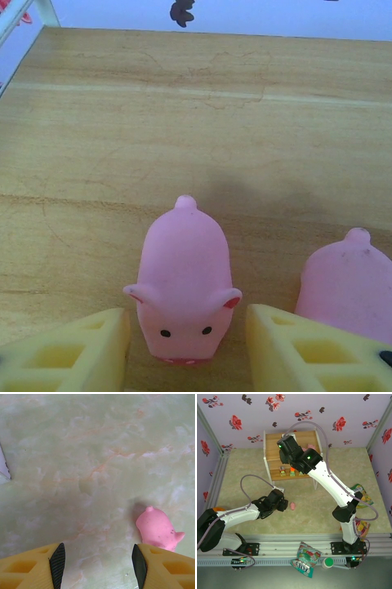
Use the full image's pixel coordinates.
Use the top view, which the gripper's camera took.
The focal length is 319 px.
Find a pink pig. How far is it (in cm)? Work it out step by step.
Position in the image: (184, 273)
Endpoints: (155, 356), (213, 219)
Span in the image = √((213 − 155)² + (356 − 219)²) = 149 px
Real span ≈ 4.5 cm
Depth = focal length × real span ÷ span in the image = 319 × 4.5 ÷ 149 = 9.6 cm
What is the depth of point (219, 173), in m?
0.140
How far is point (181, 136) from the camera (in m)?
0.151
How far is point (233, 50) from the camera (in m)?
0.183
